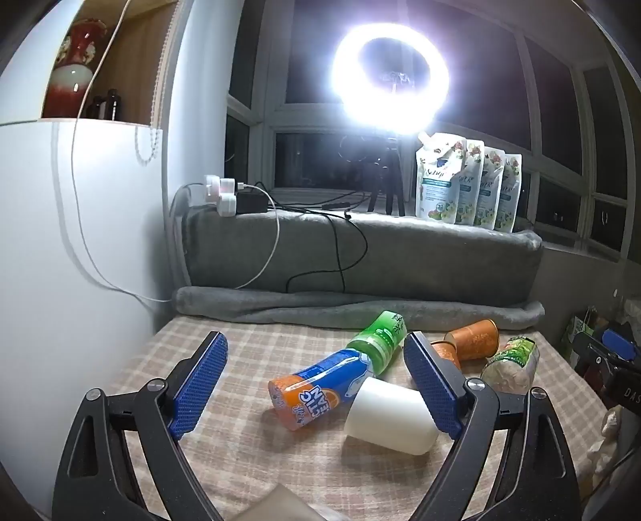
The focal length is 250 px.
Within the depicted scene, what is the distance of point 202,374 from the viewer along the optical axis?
8.0 cm

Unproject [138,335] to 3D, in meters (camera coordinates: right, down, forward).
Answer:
(-0.357, 0.139, 0.389)

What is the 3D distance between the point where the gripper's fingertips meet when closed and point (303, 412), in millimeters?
153

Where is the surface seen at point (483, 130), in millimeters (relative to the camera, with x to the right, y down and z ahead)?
(928, -756, 973)

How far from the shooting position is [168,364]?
321mm

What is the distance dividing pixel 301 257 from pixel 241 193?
0.172m

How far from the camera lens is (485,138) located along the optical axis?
976 mm

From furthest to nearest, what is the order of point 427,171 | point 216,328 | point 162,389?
point 427,171 > point 216,328 > point 162,389

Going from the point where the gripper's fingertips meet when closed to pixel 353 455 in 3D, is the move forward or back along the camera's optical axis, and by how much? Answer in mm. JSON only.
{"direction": "forward", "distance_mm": 81}

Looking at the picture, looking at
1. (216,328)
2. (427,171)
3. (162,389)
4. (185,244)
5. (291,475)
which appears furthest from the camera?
(427,171)

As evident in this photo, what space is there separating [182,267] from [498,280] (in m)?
0.710

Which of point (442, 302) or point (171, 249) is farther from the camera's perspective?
point (171, 249)

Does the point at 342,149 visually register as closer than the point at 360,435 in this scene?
No

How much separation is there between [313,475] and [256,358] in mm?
212

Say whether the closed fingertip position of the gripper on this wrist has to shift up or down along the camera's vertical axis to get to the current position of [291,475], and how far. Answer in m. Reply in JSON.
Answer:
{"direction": "down", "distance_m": 0.180}

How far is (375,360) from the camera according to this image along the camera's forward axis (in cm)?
30.5

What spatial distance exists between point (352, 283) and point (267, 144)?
940 mm

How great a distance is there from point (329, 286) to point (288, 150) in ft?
3.081

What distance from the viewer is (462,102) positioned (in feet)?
3.091

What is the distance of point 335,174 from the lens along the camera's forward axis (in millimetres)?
1187

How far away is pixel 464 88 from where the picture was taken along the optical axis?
908mm

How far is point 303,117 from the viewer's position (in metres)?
1.038

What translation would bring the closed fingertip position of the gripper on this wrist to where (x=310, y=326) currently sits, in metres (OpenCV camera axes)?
(-0.011, 0.078, 0.329)

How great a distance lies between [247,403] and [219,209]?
1.126ft

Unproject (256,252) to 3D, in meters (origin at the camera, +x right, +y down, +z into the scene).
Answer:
(-0.116, -0.028, 0.471)

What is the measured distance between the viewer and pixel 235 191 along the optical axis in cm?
47.1

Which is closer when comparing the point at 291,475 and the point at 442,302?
the point at 291,475
